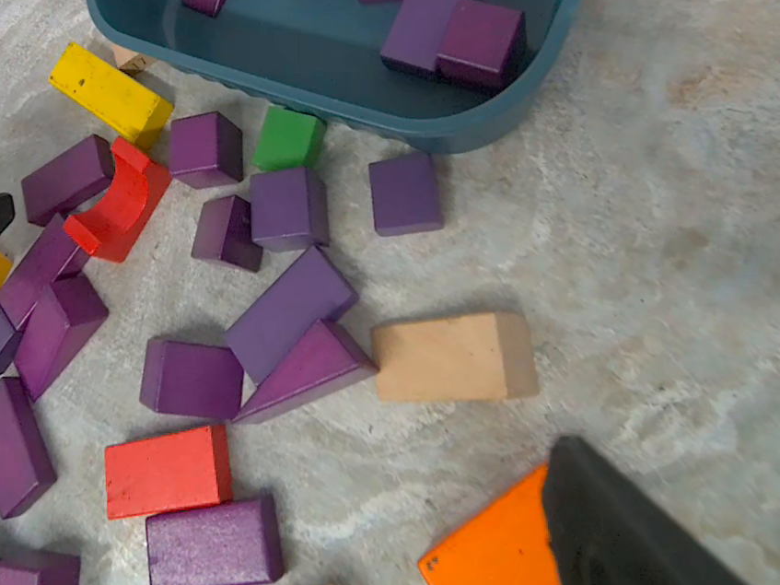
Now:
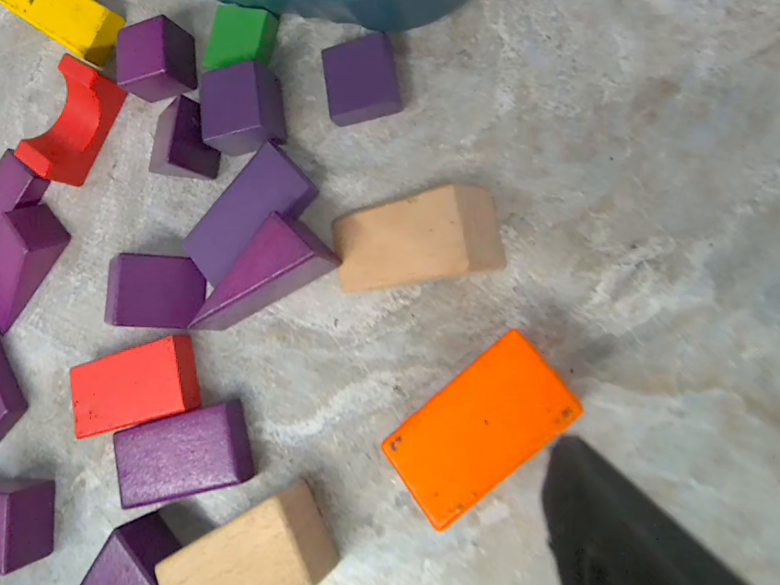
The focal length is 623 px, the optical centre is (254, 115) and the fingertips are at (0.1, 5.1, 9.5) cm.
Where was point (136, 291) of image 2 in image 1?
[176, 379]
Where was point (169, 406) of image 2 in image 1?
[204, 497]
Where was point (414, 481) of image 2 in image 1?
out of view
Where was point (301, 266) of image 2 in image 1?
[343, 375]
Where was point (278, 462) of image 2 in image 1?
[308, 562]
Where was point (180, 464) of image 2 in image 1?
[213, 557]
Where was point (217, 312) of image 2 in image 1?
[258, 411]
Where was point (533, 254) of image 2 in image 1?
[565, 384]
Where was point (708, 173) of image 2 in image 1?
[733, 326]
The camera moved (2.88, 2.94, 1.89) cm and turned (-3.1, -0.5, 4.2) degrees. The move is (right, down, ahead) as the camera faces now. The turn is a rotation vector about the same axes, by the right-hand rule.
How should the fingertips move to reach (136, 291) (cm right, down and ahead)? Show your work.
Same point in image 1: (176, 379)
Lens distortion: small
Corrected for the turn = (176, 379) rotated by (3.1, 0.5, -4.2) degrees = (201, 345)
Parallax in x = 201 - 136 = 65 px
Pixels from centre = 201 - 254 = -53 px
Depth = (focal length * move right - pixels from centre * move ahead) / parallax = (623 * 2.88 - (-53) * 1.89) / 65 = (1794.24 - (-100.17)) / 65 = 1894.41 / 65 = 29.1 cm
Right of the camera ≈ -5.5 cm
Down from the camera ≈ 7.7 cm
From the fingertips = (right, down, depth) - fingertips = (-5.5, 7.7, 29.1) - (0.1, 5.1, 9.5) = (-5.6, 2.6, 19.6) cm
Is that point where the fingertips would close? no
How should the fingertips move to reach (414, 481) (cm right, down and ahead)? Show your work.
Same point in image 1: out of view, so can't triangulate
Depth by eye ≈ 21.4 cm
Right of the camera ≈ 5.6 cm
Down from the camera ≈ 11.8 cm
From the fingertips = (right, down, depth) - fingertips = (5.6, 11.8, 21.4) - (0.1, 5.1, 9.5) = (5.5, 6.7, 11.9) cm
Is that point where the fingertips would close? no
